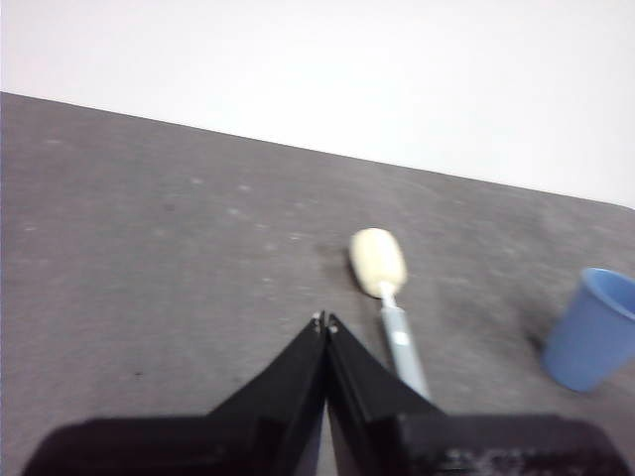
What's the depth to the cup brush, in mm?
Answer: About 463 mm.
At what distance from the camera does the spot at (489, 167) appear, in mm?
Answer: About 917 mm.
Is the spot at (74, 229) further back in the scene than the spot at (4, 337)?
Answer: Yes.
